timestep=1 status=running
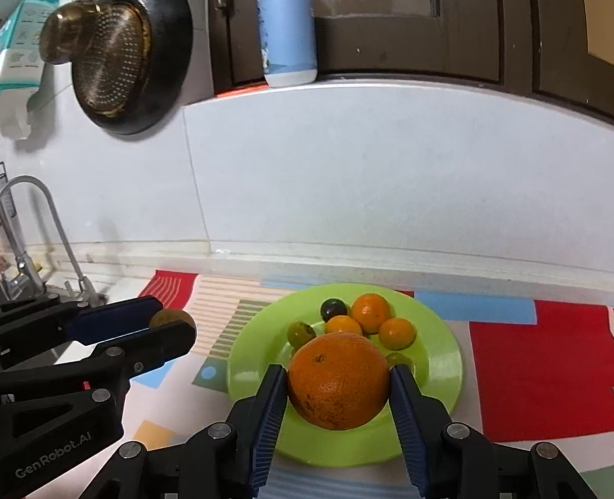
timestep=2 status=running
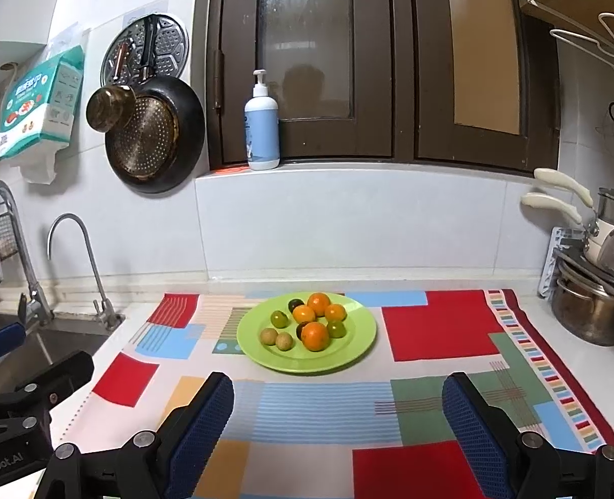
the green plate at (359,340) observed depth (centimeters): 44
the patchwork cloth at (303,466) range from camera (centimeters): 26
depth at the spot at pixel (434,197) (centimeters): 52
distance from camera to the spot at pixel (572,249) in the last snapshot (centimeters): 45
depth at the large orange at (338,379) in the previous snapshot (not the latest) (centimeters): 10
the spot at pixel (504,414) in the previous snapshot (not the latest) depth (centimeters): 20
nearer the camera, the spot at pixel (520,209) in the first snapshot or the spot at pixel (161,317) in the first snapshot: spot at pixel (161,317) in the first snapshot
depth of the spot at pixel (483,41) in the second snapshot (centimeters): 47
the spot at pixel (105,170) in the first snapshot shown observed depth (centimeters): 41
